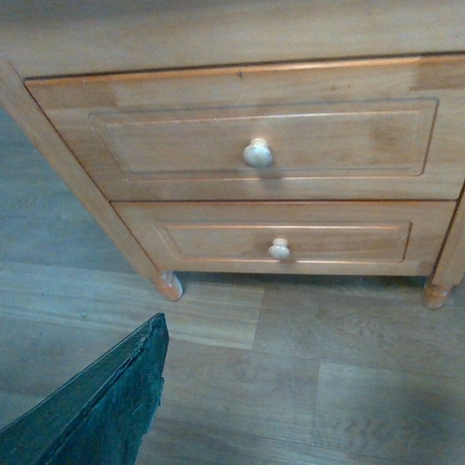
- hand lateral shift for the round knob at 257,154: left: 3.4 centimetres
- TCP to the round knob at 257,154 along tool axis: 24.6 centimetres
